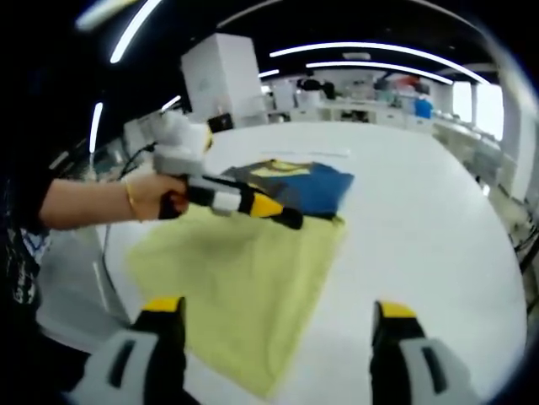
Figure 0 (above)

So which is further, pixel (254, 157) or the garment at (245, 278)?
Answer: Pixel (254, 157).
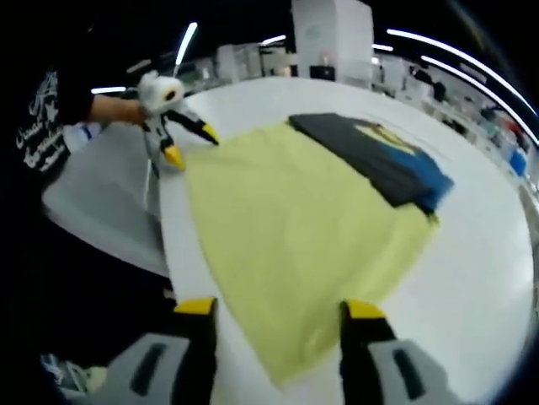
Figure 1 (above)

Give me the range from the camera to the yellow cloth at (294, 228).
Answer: 17.2cm.
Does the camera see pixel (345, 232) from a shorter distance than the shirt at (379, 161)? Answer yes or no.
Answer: Yes.
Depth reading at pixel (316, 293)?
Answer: 12.9cm.
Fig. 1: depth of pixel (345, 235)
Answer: 16.1cm.
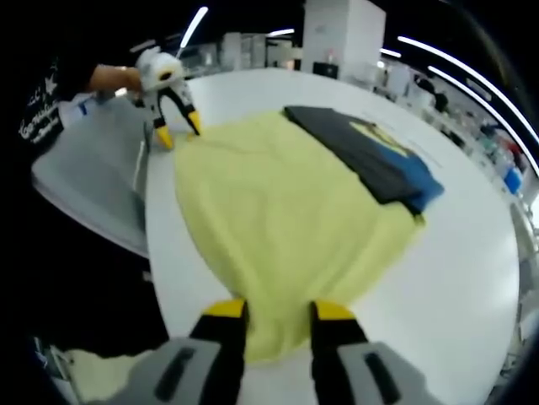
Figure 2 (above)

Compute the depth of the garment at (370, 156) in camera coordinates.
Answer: 24.4cm.
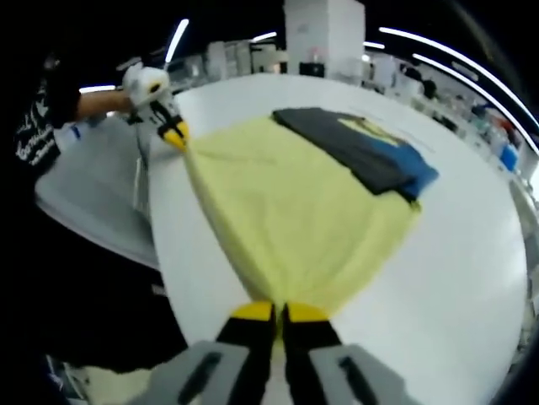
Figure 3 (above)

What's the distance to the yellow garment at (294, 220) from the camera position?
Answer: 16.9cm.
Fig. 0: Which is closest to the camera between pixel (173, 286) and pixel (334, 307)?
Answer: Pixel (334, 307).
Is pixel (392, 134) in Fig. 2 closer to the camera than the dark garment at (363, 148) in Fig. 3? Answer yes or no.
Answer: No.
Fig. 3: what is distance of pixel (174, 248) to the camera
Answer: 15.8cm.
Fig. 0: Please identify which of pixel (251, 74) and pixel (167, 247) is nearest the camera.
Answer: Pixel (167, 247).
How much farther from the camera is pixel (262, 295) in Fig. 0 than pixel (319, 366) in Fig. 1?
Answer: 8.9cm.
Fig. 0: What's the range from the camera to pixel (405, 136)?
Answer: 57.3cm.
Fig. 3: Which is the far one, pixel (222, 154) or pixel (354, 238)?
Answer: Pixel (222, 154).
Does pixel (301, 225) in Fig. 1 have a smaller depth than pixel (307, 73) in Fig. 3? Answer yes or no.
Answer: Yes.
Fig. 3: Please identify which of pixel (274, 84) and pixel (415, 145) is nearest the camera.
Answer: Pixel (415, 145).
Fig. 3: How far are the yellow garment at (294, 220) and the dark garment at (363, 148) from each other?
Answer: 19.4cm.
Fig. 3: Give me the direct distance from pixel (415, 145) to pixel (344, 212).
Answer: 33.1cm.
